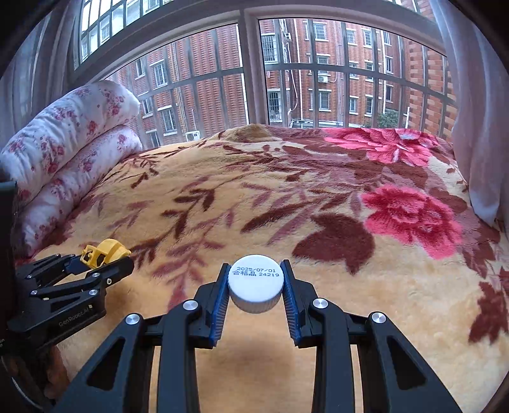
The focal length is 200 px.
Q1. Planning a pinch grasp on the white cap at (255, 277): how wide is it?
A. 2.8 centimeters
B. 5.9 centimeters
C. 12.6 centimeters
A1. A

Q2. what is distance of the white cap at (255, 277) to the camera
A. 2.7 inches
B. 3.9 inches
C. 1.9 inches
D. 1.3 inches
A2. B

